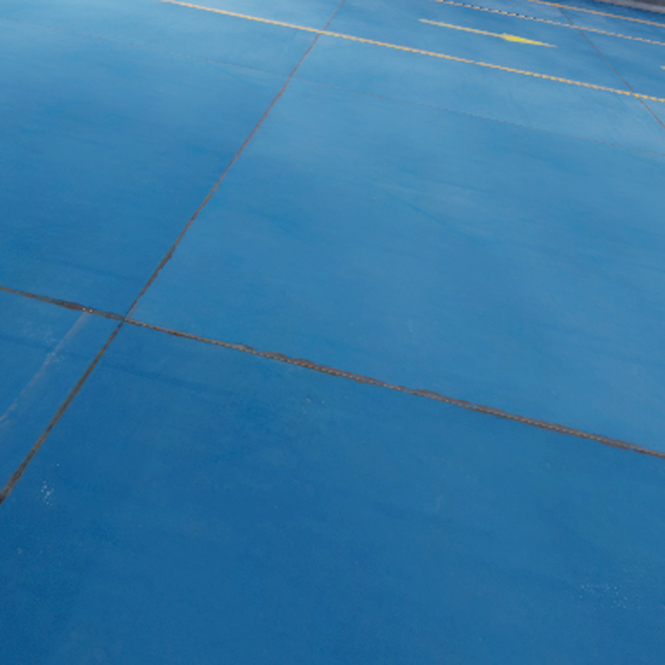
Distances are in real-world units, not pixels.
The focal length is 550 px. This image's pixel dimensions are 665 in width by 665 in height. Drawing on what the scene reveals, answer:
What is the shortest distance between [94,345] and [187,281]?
0.64 m

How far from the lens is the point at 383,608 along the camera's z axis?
5.95 feet

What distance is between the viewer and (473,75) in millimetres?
6720

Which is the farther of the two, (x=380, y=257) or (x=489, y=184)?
(x=489, y=184)

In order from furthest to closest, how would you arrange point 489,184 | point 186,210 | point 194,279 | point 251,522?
point 489,184 > point 186,210 > point 194,279 > point 251,522

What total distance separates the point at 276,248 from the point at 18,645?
2.26 metres

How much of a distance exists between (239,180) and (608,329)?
244cm

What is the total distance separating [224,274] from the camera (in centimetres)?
293

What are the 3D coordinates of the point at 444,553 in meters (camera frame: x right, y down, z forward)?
(0.38, 0.77, 2.01)

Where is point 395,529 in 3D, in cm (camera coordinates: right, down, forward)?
(21, 70, 203)

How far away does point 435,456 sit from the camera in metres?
2.32

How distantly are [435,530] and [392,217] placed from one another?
88.5 inches

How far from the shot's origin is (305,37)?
6808 millimetres

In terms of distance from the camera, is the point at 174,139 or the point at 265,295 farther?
the point at 174,139

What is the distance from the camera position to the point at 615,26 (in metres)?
10.8

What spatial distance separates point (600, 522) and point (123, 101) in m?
4.38

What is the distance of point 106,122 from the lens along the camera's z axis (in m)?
4.05

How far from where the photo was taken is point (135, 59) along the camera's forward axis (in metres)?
5.19

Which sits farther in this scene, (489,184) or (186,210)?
(489,184)

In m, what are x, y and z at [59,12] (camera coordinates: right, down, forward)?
(-3.11, -3.64, 5.91)

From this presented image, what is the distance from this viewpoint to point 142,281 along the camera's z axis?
2759 mm

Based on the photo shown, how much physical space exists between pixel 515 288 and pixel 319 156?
1.83m

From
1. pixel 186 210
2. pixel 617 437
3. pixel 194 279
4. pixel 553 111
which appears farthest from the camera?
pixel 553 111
